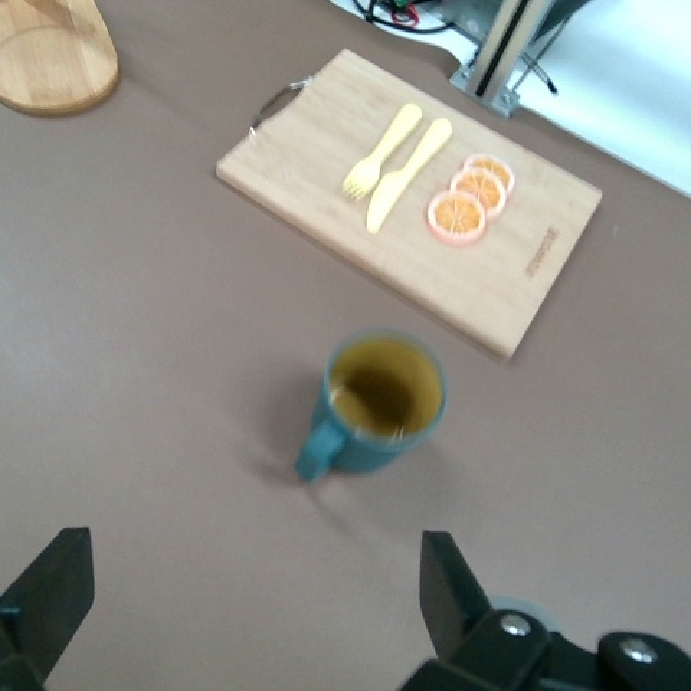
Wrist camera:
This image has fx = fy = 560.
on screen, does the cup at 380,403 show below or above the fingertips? The cup at 380,403 appears above the fingertips in the frame.
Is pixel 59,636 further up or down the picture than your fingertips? Pixel 59,636 is further down in the picture.
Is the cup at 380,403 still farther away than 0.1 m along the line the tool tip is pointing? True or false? True
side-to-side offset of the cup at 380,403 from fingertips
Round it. Looks like 3 in to the right.
